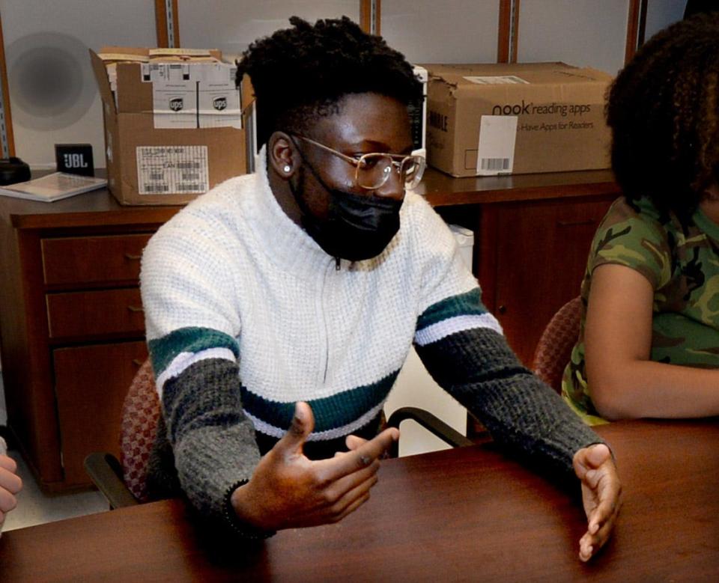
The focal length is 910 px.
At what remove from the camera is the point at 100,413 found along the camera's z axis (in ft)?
8.13

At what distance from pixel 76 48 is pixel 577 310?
6.05 feet

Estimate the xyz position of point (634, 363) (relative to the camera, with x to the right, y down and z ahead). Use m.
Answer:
(0.42, 0.11, 1.38)

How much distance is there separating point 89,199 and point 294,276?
1.29 metres

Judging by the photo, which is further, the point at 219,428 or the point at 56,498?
the point at 56,498

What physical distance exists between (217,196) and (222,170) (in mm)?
1096

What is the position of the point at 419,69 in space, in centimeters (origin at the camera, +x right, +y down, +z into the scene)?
(17, -64, 262)

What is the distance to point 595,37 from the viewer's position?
3.38 meters

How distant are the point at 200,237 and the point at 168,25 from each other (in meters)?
1.76

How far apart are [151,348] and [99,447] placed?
4.76 ft

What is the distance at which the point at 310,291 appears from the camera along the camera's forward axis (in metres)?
1.32

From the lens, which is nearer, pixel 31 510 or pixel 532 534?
pixel 532 534

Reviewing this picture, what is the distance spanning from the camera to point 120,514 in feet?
3.39

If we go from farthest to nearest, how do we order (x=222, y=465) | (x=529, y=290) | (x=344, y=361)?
(x=529, y=290), (x=344, y=361), (x=222, y=465)

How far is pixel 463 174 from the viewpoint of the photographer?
272 centimetres

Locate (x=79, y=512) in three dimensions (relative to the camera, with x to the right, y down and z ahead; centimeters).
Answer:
(-77, 61, 249)

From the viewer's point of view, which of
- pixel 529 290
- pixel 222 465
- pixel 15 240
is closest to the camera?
pixel 222 465

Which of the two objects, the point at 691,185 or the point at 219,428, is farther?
the point at 691,185

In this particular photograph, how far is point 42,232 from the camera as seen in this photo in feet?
7.45

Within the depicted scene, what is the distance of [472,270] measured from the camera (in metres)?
2.67

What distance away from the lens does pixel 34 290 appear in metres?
2.30

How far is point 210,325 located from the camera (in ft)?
3.82

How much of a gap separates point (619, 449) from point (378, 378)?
367 millimetres
